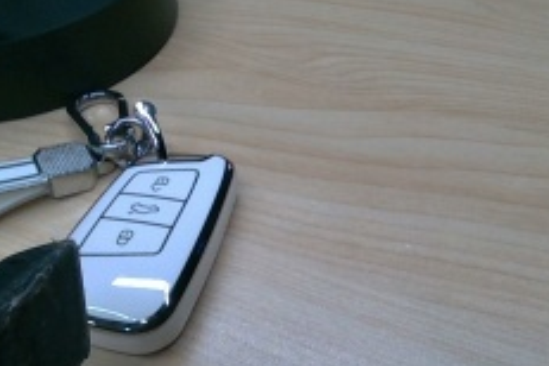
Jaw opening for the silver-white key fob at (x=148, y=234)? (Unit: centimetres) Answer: 3.9
